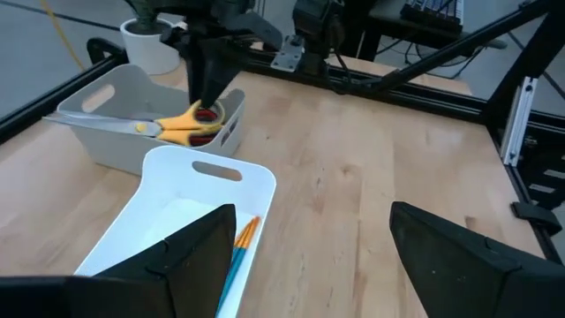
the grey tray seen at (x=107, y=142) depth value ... 33.9 centimetres
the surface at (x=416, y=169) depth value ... 43.9 centimetres
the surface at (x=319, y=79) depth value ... 57.4 centimetres
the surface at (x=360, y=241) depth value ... 33.8 centimetres
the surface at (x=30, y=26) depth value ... 248.5 centimetres
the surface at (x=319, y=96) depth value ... 55.7 centimetres
